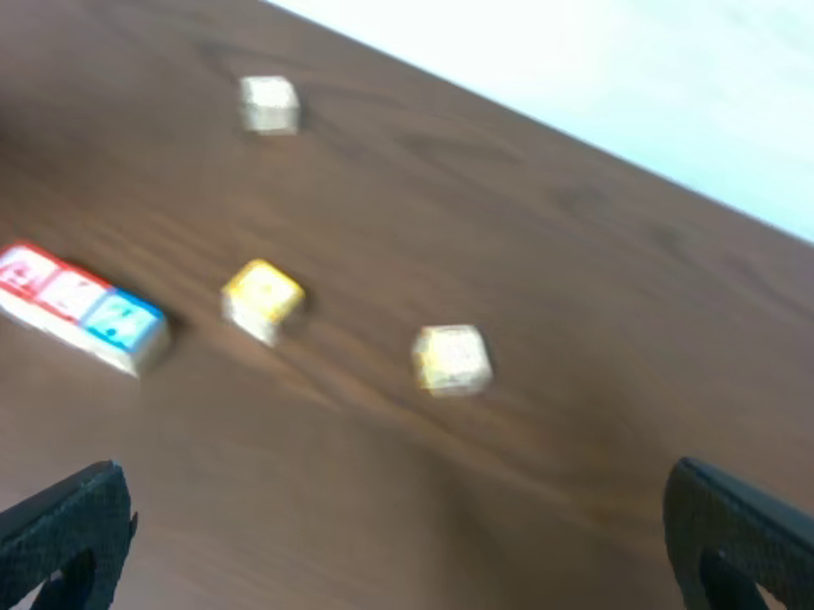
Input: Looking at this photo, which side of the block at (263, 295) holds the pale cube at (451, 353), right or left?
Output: right
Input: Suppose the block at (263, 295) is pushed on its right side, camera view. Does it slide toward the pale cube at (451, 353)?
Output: no
